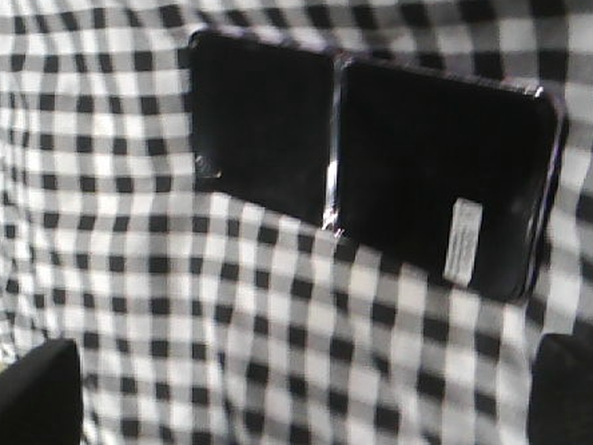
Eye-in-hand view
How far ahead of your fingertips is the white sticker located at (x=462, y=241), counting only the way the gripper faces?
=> ~11.1 cm
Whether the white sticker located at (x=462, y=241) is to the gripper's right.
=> yes
